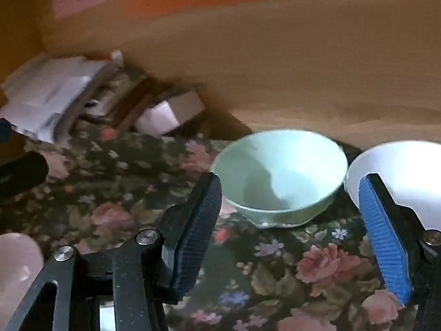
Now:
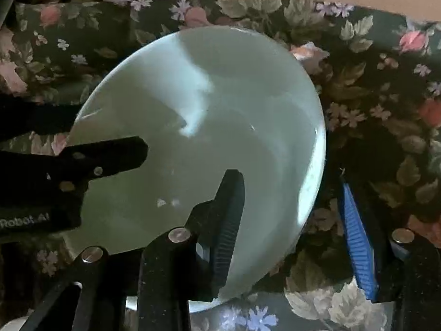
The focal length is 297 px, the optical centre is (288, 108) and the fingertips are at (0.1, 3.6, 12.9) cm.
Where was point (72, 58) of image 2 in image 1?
[117, 163]
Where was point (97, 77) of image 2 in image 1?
[124, 178]
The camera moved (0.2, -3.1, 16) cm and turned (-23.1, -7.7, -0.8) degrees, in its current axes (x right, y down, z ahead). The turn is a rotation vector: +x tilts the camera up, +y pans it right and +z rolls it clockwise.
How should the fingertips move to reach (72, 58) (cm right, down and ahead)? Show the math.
Match in image 1: (117, 163)
Lens distortion: too large to triangulate
Estimated depth ≈ 18.7 cm
Right of the camera ≈ -17.1 cm
Down from the camera ≈ -4.0 cm
From the fingertips = (right, down, depth) - fingertips = (-17.1, -4.0, 18.7) - (0.1, 3.6, 12.9) = (-17.2, -7.6, 5.8) cm
Would the fingertips close on that exact spot? no
